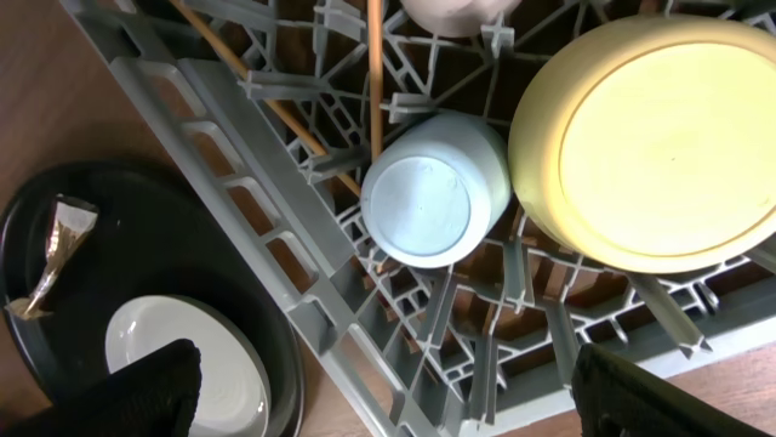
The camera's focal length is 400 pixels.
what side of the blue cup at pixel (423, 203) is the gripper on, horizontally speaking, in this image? Left.
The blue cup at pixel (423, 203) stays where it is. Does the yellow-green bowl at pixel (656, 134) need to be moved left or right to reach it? Left.
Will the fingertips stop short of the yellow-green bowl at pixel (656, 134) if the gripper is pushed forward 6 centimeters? Yes.
